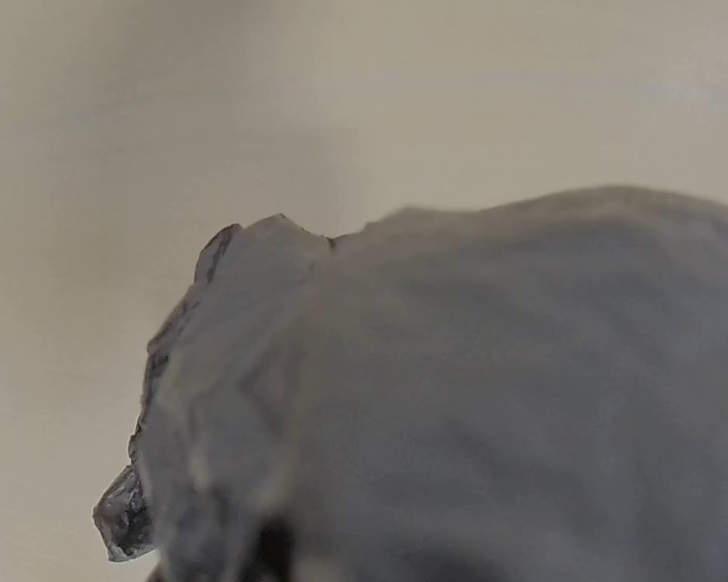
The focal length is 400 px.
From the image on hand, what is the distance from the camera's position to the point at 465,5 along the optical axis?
18.0 cm

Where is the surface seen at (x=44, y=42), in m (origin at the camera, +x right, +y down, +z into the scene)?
(-0.161, -0.133, 0.145)

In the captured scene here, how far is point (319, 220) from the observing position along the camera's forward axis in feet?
0.56

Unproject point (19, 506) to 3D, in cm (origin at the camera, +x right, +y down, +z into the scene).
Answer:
(-17.7, 12.3, 15.3)

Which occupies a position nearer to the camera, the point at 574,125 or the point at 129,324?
the point at 129,324

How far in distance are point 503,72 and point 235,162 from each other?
5.40 inches

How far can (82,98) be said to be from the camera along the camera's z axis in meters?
0.15

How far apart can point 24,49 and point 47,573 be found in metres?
0.30

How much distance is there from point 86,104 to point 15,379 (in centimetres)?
14.6

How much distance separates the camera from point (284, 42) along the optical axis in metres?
0.17

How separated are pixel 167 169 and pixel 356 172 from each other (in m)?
0.09

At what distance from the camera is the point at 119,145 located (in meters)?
0.16

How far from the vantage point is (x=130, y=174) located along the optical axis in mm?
158

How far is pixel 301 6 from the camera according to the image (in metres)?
0.17

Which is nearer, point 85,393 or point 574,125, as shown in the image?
point 85,393

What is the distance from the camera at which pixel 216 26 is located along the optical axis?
0.528 feet

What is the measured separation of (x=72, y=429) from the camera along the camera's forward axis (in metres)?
0.16

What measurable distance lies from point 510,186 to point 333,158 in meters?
0.08

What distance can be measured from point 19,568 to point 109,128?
0.845ft

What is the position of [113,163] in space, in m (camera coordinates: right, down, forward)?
(-0.113, -0.059, 0.156)
